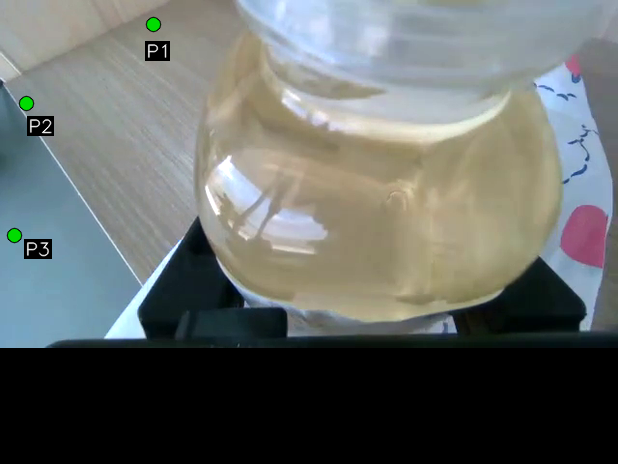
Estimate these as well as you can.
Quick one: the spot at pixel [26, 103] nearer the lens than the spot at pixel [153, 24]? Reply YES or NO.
YES
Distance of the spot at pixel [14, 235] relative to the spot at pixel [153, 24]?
About 115.2 centimetres apart.
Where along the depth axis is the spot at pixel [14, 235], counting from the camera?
112.4 centimetres from the camera.
